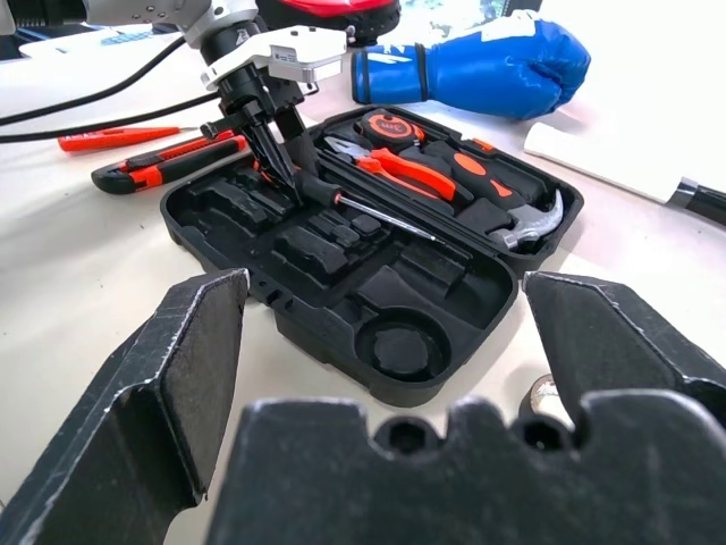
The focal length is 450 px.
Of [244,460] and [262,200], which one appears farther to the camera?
[262,200]

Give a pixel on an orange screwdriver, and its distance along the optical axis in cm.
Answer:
(107, 139), 38.0 cm

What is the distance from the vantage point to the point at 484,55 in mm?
450

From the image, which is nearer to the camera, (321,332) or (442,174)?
(321,332)

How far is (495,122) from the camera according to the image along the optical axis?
0.509 meters

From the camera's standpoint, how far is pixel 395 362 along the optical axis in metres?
0.230

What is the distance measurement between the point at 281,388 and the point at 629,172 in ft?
1.167

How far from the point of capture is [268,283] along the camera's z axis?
0.260m

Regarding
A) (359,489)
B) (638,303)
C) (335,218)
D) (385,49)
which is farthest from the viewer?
(385,49)

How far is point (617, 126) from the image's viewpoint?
0.525m

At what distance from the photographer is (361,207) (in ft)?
1.033

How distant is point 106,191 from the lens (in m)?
0.338

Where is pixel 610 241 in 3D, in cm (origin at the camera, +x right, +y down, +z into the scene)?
(19.1, -2.3, 33.2)

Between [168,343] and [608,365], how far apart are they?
0.067 m

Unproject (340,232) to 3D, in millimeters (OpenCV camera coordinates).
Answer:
(-11, -26, 295)

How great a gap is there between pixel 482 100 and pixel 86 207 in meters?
0.391

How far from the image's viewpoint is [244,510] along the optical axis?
0.141ft

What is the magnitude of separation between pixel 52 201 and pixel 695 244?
49.3cm
